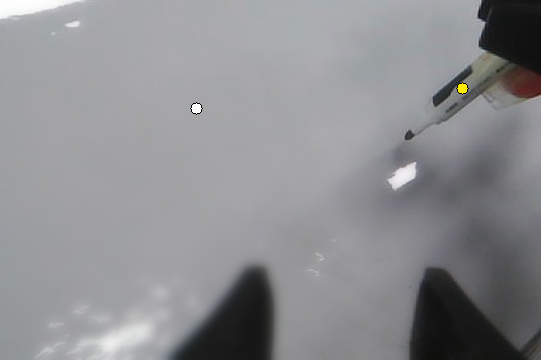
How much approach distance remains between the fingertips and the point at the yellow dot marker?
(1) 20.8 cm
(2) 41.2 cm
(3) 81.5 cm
1
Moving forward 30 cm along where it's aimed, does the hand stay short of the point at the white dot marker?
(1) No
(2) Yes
1
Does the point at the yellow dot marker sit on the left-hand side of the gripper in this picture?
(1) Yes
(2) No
2
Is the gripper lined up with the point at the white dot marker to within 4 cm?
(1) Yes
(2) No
2
